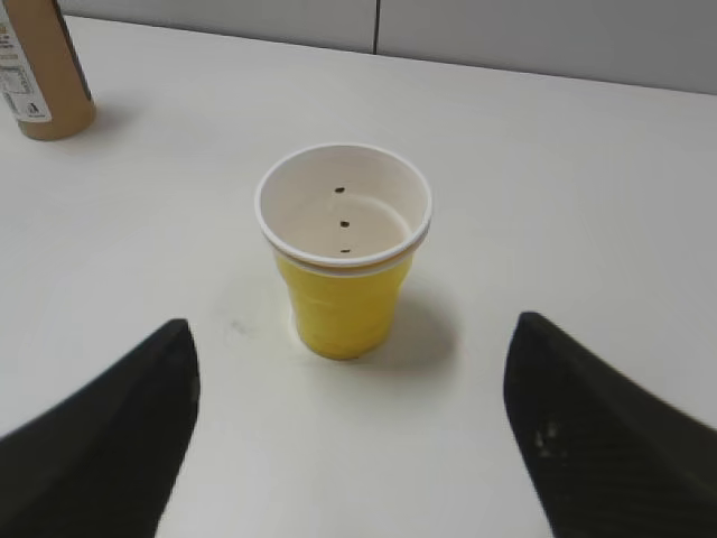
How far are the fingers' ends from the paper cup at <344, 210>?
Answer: 143 mm
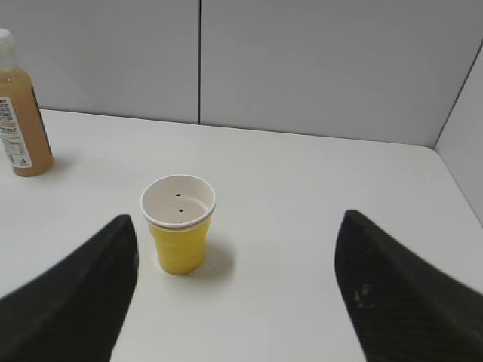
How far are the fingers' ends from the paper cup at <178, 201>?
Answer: 273 mm
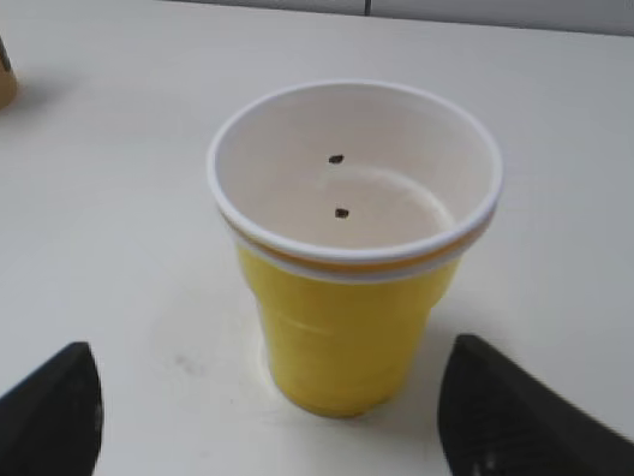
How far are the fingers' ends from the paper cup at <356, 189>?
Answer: 83 mm
